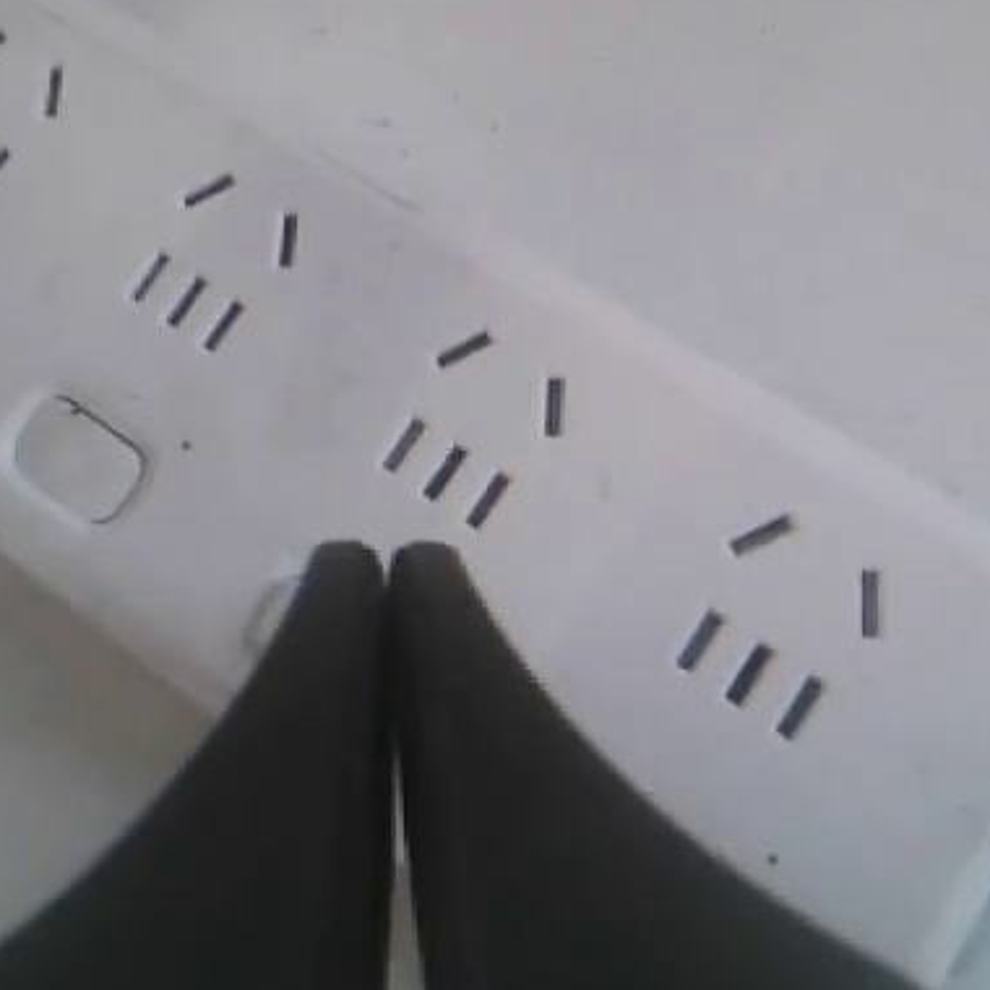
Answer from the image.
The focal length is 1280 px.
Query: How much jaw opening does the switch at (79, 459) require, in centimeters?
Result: 1.1cm
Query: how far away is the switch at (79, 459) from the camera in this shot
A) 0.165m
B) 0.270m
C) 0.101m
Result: A
